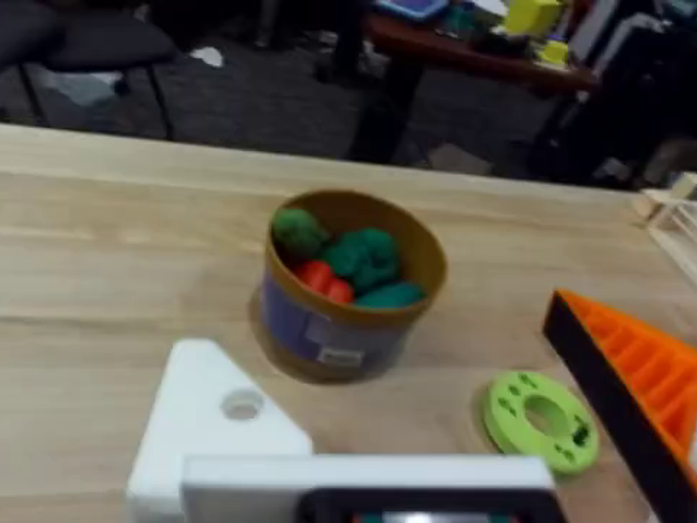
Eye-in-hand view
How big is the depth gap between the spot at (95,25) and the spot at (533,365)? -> approx. 1.3 m
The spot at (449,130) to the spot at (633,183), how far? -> approx. 1.0 m
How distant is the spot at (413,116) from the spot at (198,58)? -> approx. 1.2 m
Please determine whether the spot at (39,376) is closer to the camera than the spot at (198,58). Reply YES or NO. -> YES
